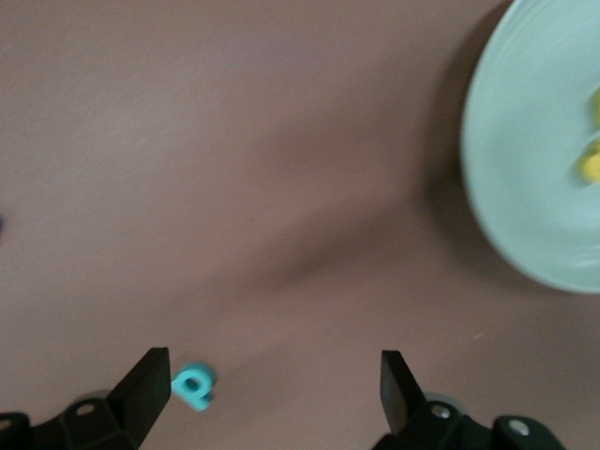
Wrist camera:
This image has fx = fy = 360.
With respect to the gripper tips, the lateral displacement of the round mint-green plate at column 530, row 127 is fourteen centimetres right.
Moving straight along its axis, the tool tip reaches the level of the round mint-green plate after six centimetres.
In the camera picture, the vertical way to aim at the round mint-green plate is up.
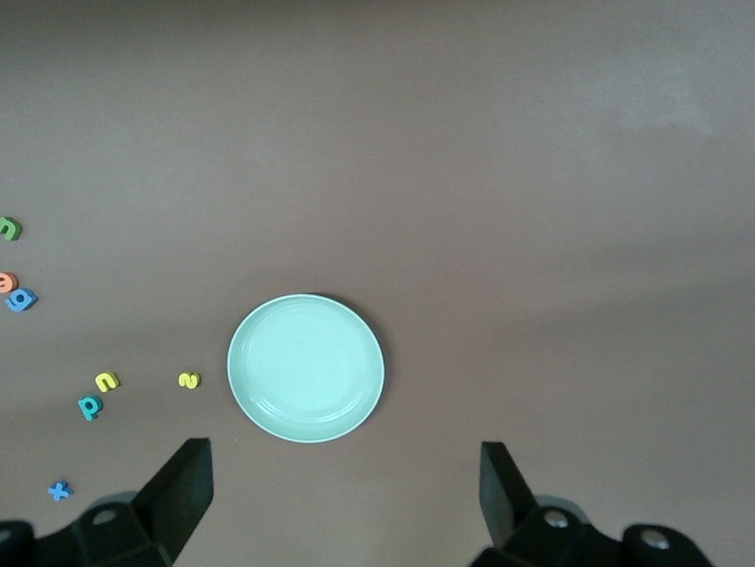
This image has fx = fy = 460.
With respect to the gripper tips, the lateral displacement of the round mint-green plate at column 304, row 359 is eight centimetres left.
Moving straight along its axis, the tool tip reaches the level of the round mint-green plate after forty-two centimetres.
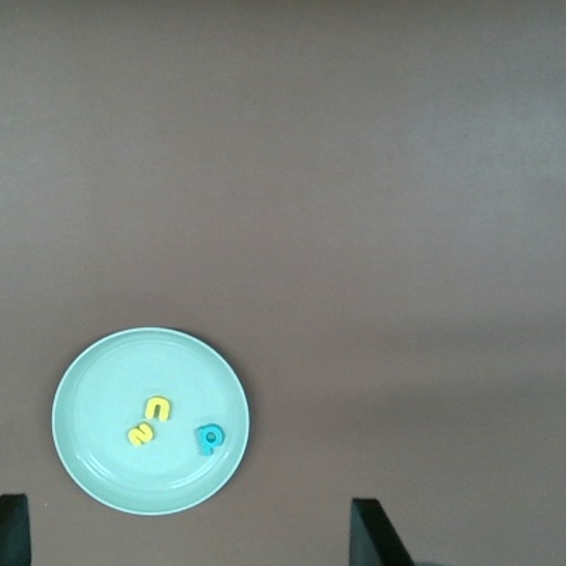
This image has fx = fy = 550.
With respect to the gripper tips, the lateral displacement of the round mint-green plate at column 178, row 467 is four centimetres left.
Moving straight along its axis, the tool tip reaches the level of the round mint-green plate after forty centimetres.
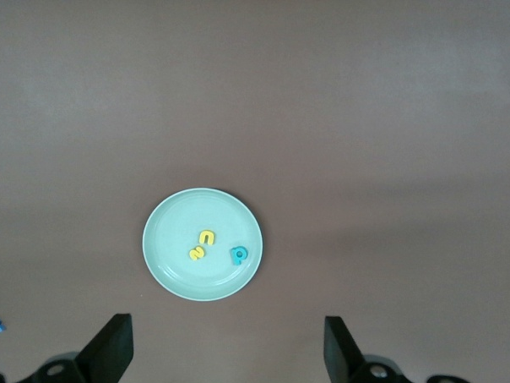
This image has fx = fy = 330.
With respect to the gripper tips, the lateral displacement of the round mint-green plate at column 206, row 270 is seven centimetres left.
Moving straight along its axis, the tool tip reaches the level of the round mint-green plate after forty centimetres.
